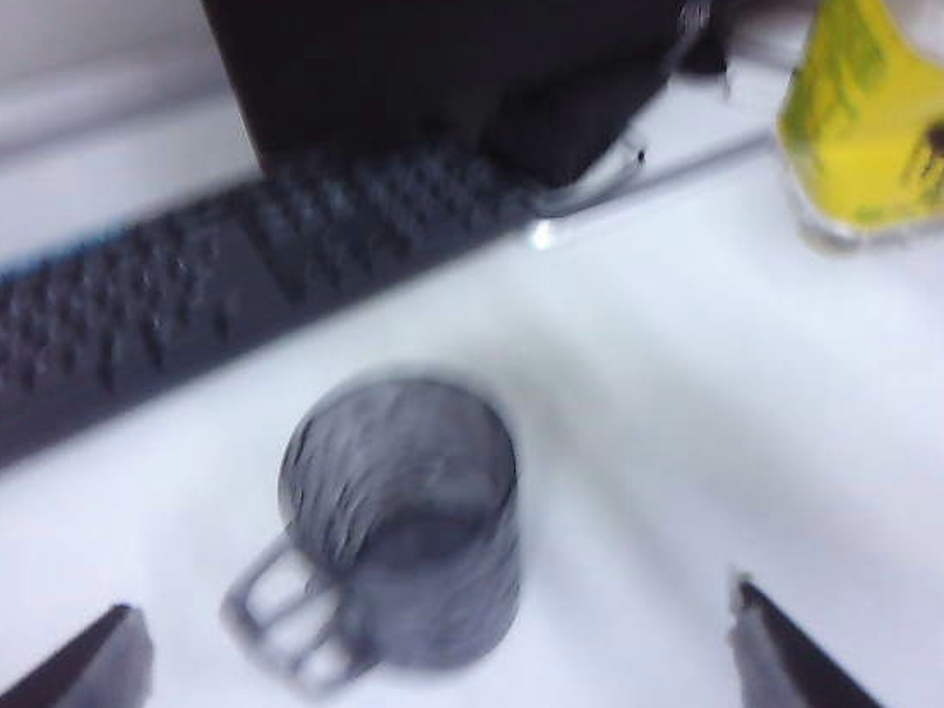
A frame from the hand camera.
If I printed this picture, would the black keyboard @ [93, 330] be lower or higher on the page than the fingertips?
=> higher
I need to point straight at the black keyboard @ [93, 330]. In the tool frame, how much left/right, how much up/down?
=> left 20.9 cm, then down 12.7 cm
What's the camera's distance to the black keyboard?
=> 40.4 cm
